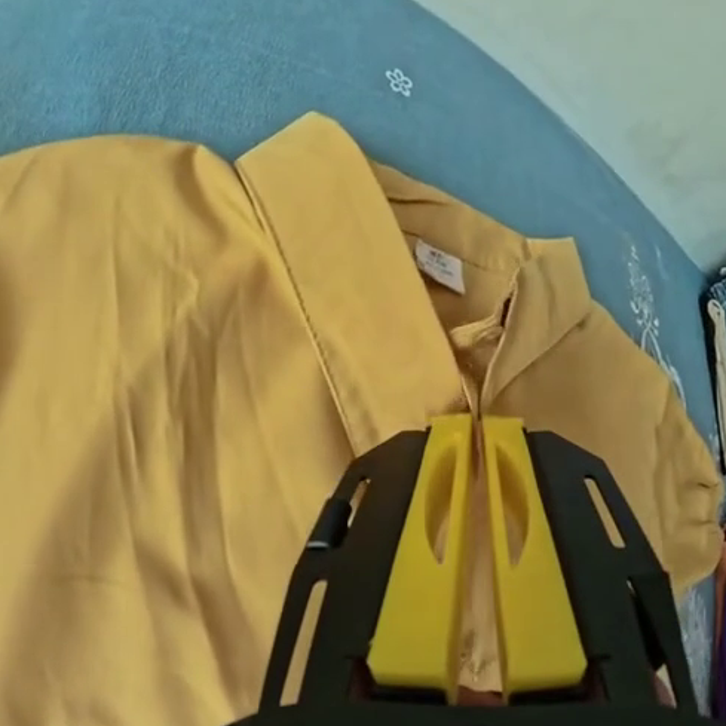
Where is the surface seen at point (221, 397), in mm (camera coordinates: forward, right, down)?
(167, -57, 12)

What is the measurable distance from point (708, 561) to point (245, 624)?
1.971ft

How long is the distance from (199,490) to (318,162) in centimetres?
15.1

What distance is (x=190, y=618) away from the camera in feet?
0.461

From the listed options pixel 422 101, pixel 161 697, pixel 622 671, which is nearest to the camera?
pixel 622 671

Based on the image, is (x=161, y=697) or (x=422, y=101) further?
(x=422, y=101)

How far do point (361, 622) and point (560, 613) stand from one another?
1.40 inches

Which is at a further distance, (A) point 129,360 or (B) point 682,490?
(B) point 682,490

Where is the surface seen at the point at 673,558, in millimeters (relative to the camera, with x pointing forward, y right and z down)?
(353, 353, 222)

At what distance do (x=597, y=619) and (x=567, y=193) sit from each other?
44.6 centimetres

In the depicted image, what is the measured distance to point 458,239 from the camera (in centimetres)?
27.0

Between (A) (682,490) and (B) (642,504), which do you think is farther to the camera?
(A) (682,490)

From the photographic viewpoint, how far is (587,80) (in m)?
0.404

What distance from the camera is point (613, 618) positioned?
5.3 centimetres

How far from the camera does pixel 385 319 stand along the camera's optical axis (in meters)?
0.190

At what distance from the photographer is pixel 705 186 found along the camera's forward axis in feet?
1.709

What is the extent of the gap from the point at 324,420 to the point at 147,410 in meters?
0.074

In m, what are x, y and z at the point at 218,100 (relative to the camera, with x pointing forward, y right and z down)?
(0.203, -0.084, -0.141)

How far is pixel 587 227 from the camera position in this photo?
407mm

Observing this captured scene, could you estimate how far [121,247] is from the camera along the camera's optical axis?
149mm

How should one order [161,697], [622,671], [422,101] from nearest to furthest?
[622,671]
[161,697]
[422,101]

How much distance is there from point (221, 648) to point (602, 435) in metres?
0.331

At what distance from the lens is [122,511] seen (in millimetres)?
138
